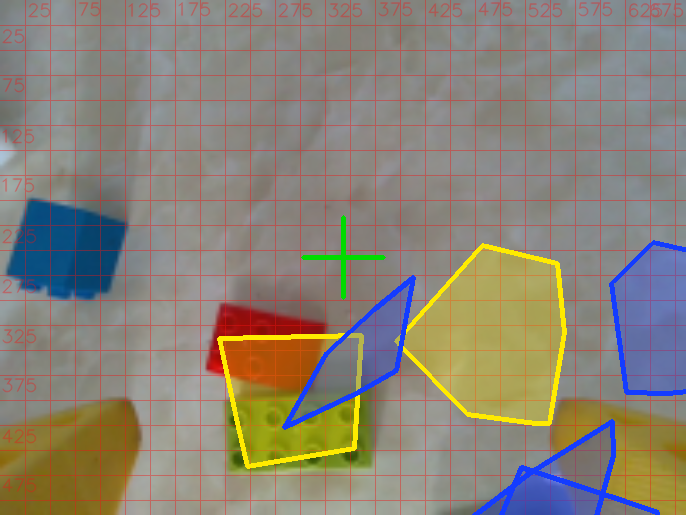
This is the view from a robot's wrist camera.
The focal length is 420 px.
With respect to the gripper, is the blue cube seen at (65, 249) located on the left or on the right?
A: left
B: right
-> A
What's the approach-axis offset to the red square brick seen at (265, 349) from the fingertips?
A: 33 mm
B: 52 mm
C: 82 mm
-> C
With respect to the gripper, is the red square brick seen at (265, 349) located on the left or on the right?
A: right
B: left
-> B
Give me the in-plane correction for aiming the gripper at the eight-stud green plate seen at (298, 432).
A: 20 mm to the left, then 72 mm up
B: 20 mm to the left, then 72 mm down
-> B
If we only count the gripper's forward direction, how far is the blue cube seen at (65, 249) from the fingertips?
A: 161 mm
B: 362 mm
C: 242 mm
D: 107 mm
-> D
